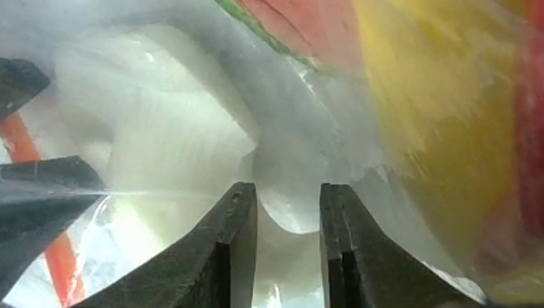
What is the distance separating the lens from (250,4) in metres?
0.150

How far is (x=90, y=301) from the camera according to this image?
8.1 centimetres

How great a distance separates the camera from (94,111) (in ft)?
0.647

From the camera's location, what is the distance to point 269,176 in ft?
0.568

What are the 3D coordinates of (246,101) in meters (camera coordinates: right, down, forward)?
(-0.007, -0.015, 0.171)

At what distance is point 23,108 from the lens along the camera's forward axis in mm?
211

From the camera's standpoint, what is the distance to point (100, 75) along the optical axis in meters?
0.190

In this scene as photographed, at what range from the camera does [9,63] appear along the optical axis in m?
0.207

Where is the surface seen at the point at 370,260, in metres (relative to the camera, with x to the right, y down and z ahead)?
(0.015, 0.016, 0.093)

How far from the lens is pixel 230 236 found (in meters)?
0.106

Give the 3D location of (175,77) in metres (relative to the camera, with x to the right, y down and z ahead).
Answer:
(-0.027, -0.022, 0.173)

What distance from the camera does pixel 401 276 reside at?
8.7cm

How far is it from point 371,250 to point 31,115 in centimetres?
15.2
